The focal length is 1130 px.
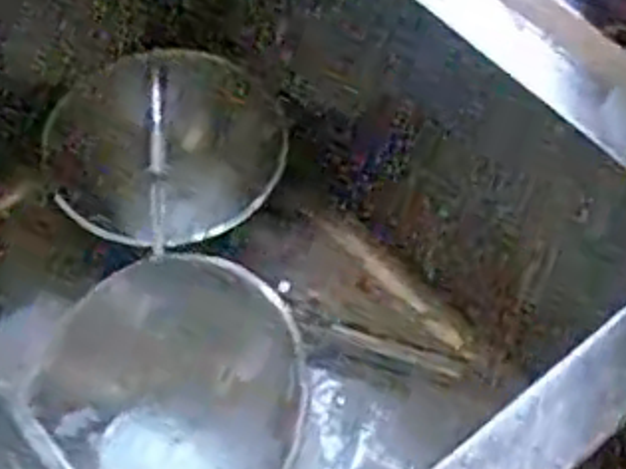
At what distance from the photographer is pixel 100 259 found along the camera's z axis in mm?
921

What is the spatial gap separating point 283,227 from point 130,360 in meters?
0.166

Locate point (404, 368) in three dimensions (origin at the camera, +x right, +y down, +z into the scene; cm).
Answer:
(6.9, 10.0, 85.8)

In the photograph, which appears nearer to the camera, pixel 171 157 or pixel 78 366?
pixel 78 366

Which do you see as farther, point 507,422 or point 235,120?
point 235,120

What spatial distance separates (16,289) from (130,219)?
0.103 meters

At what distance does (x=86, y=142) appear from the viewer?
0.904 meters

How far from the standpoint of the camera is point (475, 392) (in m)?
0.843

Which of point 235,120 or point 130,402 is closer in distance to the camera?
point 130,402

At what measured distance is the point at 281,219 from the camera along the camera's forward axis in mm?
897

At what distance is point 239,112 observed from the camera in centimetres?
90.6

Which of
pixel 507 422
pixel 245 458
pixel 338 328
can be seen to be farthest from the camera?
pixel 338 328

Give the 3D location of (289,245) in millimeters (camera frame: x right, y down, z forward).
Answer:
(-19, 8, 893)

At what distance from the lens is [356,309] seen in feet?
2.882

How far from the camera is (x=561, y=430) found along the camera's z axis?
1.765 feet

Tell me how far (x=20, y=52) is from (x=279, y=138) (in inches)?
8.30

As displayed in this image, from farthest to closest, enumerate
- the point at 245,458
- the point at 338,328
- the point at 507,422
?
the point at 338,328, the point at 245,458, the point at 507,422

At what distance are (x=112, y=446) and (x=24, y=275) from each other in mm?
175

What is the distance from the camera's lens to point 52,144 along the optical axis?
2.936ft

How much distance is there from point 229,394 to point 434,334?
0.161m

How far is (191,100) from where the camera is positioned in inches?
35.57

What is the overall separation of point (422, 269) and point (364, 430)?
0.131m

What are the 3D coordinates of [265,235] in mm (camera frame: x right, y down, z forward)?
(-37, 0, 893)
